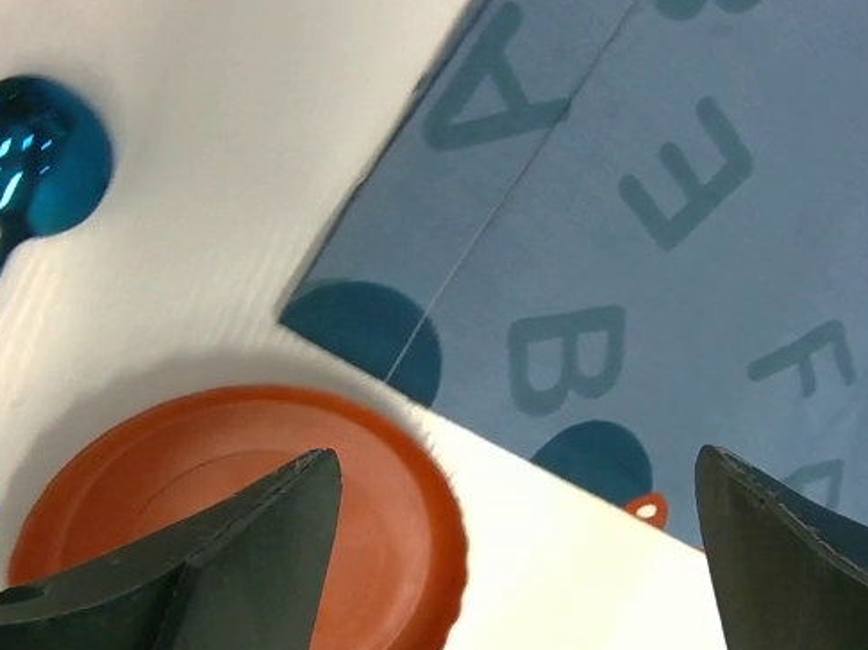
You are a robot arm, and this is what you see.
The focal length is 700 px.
The depth at the red plate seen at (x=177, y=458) is 26.8 centimetres.
Measured from the fingertips, the spoon seen at (x=40, y=150) is 17.9 centimetres away.
The arm's lateral step to align the jaws with the red plate is 13.1 centimetres left.
